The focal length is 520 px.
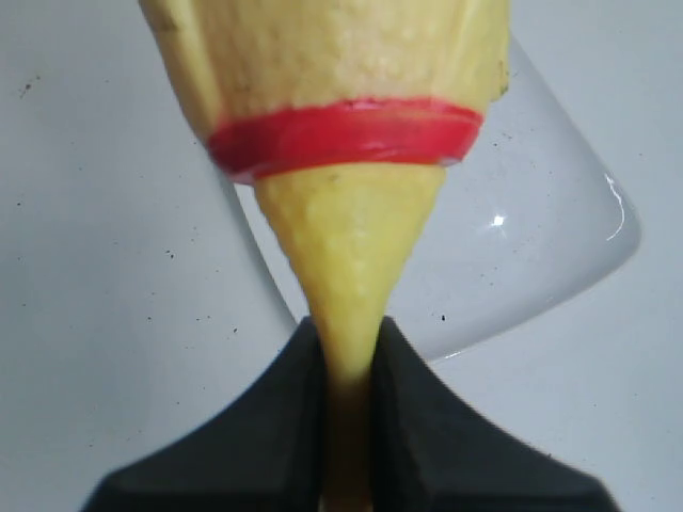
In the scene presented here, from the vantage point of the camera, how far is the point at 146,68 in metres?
0.384

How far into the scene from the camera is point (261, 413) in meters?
0.075

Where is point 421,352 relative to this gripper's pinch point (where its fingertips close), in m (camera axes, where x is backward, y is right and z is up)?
(-0.202, 0.048, -0.038)

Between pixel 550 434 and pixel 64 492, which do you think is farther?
pixel 550 434

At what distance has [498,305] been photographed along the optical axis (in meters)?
0.337

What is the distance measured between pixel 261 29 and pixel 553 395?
304mm

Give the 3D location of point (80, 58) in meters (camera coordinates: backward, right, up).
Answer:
(-0.383, -0.187, 0.128)

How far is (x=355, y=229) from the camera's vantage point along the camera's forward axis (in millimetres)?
95

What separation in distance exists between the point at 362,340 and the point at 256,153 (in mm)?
40

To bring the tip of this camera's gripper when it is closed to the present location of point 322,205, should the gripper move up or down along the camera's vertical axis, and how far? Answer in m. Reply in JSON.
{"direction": "up", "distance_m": 0.039}

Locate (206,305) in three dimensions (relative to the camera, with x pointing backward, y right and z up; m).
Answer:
(-0.324, -0.082, -0.043)

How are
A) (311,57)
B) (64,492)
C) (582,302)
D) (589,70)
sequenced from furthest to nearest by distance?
1. (589,70)
2. (582,302)
3. (64,492)
4. (311,57)

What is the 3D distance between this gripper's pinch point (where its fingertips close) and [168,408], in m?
0.216

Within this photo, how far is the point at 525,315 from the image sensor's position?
0.337 metres

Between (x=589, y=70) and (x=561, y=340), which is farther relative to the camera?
(x=589, y=70)

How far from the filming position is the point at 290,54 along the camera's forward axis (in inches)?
3.39

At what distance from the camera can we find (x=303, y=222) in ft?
0.313

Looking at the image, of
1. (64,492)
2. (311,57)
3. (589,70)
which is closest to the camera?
(311,57)

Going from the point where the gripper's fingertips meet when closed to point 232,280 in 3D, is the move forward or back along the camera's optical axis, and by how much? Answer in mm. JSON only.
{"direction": "forward", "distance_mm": 211}

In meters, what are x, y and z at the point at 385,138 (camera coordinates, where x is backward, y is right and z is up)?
(-0.091, 0.008, 0.017)

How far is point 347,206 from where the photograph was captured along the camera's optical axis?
94 mm

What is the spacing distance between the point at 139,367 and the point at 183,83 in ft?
0.829

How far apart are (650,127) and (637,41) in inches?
3.23

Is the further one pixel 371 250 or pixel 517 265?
pixel 517 265

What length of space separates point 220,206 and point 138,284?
0.232 feet

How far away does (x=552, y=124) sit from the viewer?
39.0 centimetres

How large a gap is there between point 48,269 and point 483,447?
1.067 feet
